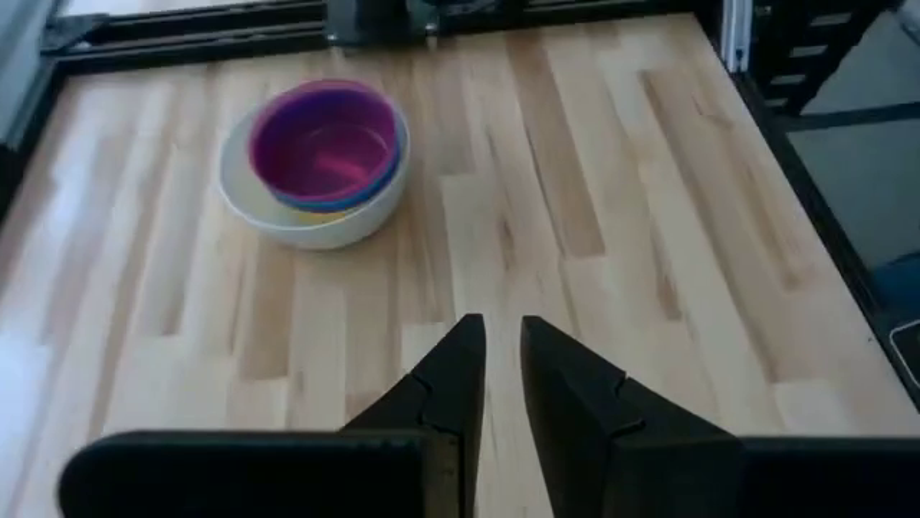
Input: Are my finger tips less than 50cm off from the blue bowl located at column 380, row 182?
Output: yes
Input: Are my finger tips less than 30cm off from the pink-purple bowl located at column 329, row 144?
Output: no
